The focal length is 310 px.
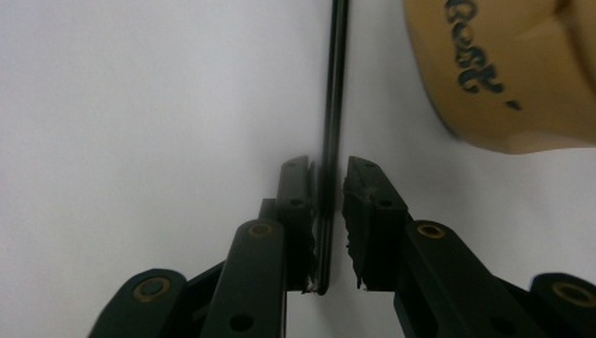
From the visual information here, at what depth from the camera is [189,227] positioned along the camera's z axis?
10.9 centimetres

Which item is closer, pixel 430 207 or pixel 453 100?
pixel 453 100

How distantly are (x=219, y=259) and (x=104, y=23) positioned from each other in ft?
0.293

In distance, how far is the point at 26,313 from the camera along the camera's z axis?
0.107m

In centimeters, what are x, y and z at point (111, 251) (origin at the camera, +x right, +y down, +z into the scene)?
(-6.6, 2.9, 10.7)

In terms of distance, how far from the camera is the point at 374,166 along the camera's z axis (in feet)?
0.296

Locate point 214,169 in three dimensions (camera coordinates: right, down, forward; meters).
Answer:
(-0.029, 0.000, 0.108)

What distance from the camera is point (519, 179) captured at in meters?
0.119

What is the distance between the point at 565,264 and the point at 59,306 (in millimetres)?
195

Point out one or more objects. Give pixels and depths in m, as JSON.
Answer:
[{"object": "brush", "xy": [335, 85], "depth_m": 0.108}, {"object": "pot", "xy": [508, 78], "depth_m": 0.071}]

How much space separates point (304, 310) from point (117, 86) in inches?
4.09

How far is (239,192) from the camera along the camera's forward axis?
0.109 meters

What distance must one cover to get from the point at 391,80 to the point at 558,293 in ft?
0.260

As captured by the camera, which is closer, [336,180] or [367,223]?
[367,223]

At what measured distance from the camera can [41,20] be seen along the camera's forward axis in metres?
0.098

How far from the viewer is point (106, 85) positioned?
0.102 metres

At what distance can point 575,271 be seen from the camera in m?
0.125
